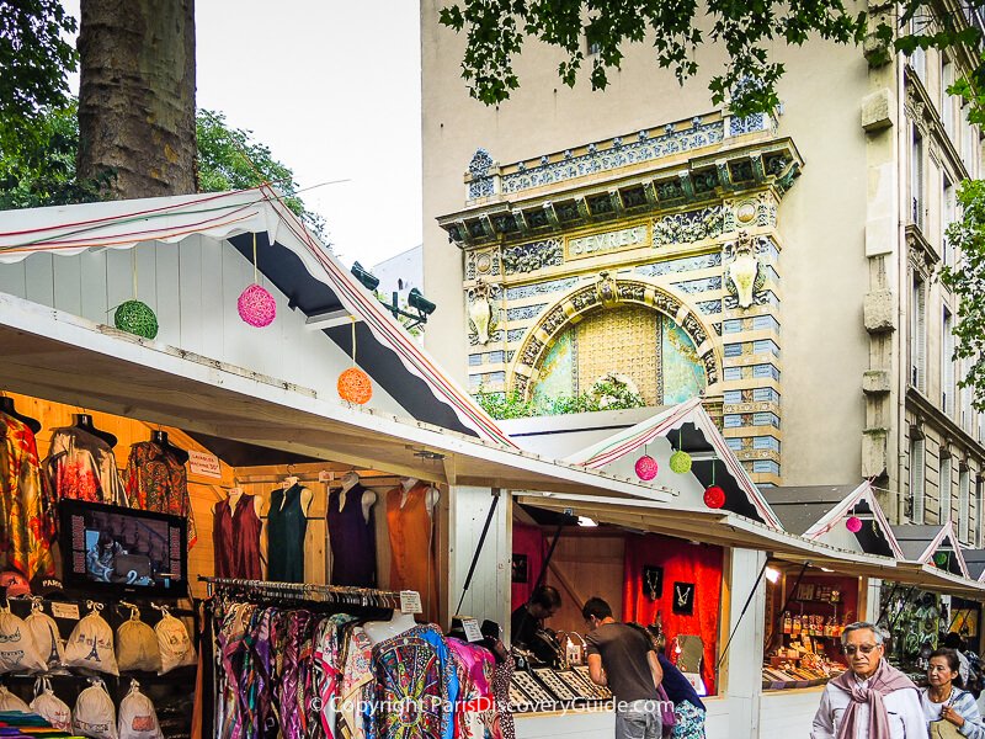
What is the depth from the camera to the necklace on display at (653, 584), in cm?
1113.3
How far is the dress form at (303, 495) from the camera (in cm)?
623.0
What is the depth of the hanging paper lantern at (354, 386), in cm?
489.1
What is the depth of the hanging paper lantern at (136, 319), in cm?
391.4
